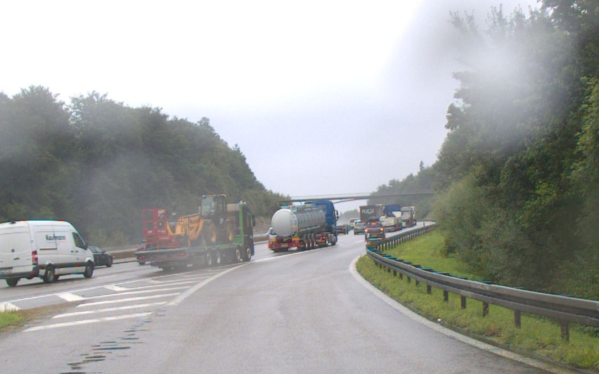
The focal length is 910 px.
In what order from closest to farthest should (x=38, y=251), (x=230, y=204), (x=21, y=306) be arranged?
(x=21, y=306) → (x=38, y=251) → (x=230, y=204)

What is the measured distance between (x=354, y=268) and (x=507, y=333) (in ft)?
87.6

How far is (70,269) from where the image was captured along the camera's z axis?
4102 cm

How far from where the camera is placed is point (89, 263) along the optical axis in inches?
1683

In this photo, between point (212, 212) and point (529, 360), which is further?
point (212, 212)

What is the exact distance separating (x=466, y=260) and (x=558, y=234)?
13266 mm

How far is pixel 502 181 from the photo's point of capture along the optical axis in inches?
1157

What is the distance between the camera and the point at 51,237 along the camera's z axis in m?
39.8

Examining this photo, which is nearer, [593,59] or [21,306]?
[593,59]

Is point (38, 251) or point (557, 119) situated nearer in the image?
point (557, 119)

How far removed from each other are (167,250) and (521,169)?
64.7 ft

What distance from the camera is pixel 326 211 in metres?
75.4

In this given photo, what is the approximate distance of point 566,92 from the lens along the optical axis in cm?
2344

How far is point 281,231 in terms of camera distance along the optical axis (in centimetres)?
6643

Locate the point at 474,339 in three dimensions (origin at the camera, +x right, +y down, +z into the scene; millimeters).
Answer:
(2639, 2188, 13493)

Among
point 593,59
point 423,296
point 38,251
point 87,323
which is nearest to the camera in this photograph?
point 87,323

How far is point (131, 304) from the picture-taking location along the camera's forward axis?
22516mm

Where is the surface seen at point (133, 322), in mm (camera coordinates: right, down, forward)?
(-3259, 2546, 17824)

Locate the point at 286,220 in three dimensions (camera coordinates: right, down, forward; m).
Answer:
(-0.90, 2.33, 66.21)

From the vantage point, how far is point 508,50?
31.5 m

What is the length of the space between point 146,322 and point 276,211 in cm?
4860

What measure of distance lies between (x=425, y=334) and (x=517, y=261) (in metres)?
12.8

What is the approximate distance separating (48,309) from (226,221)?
26786mm
